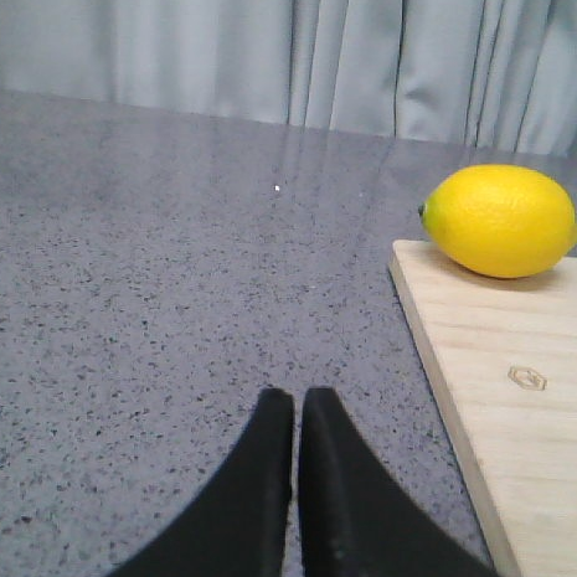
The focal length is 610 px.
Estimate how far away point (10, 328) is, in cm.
29.3
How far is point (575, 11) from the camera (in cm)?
65.2
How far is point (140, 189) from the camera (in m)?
0.467
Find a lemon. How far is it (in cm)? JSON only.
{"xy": [500, 219], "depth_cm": 33.3}
